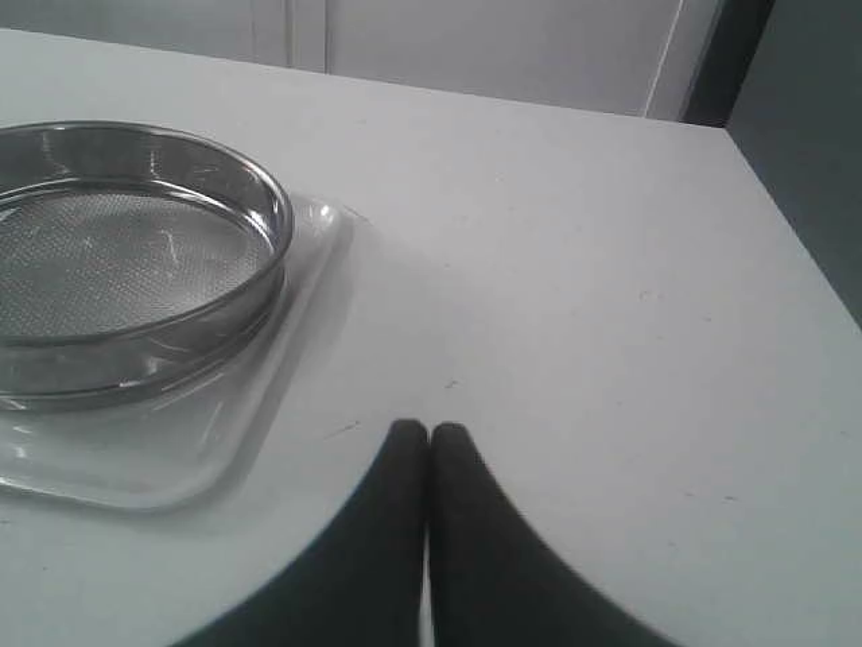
Prompt: Is the target, the tray at pixel column 202, row 446, left or right of where the fingers are?
Response: left

Prompt: How far in front of the end effector tip, along its axis, is the tray at pixel column 202, row 446? (in millimeters) No need to be exact. Just the number.
Response: 158

